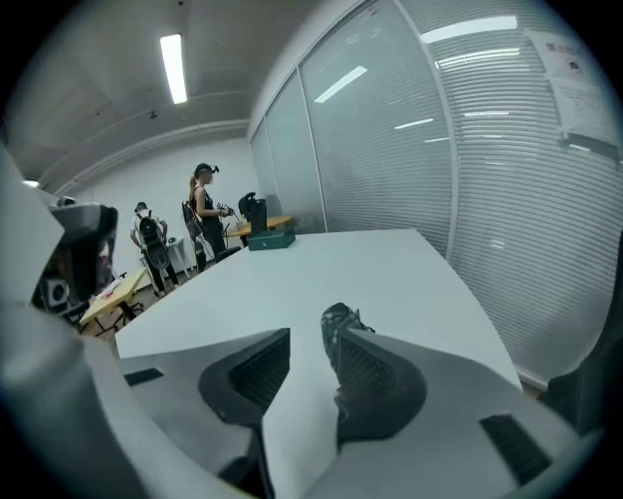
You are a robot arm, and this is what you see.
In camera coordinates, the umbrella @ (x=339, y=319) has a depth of 0.22 m.
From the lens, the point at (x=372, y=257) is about 0.50 m away.
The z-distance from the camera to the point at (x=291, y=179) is 1.66 m.
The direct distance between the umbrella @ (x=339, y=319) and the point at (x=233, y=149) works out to 3.21 m.
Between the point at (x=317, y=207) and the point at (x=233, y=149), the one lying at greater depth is the point at (x=233, y=149).
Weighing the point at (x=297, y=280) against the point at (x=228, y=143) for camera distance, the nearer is the point at (x=297, y=280).
